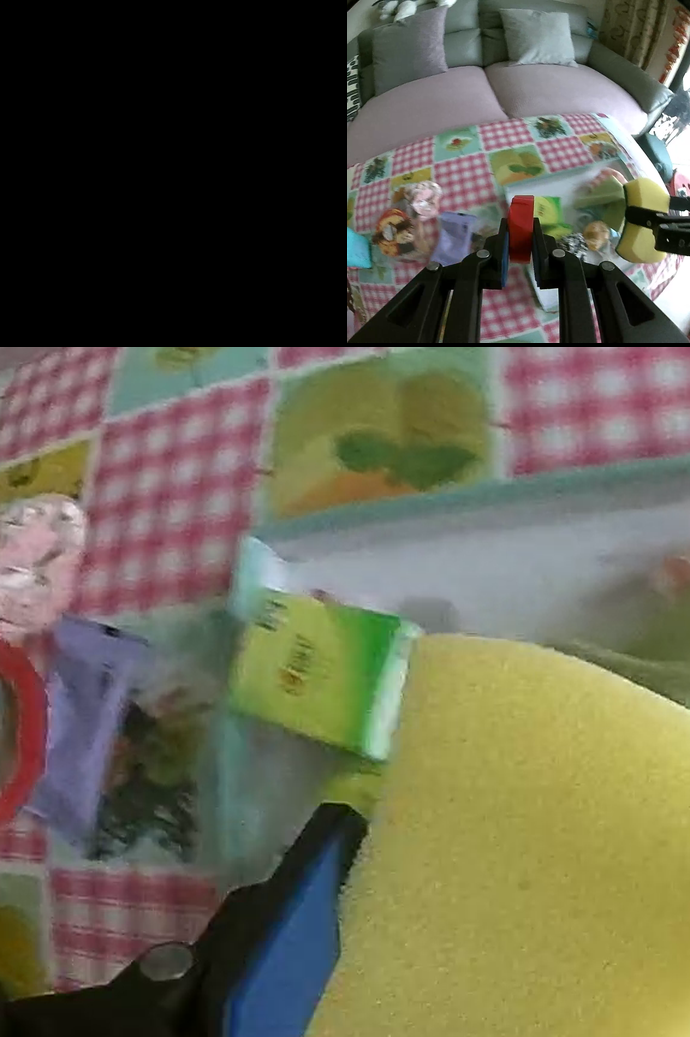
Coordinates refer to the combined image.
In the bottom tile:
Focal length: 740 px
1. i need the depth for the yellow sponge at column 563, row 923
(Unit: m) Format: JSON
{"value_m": 0.10}
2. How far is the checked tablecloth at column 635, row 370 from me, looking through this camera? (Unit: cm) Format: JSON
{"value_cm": 28}
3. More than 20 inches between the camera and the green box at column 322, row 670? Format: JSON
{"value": false}
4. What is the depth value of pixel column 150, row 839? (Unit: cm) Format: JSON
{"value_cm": 33}
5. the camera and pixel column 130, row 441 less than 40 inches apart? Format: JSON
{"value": true}
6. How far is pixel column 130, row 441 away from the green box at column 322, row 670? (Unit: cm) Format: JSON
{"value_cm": 23}
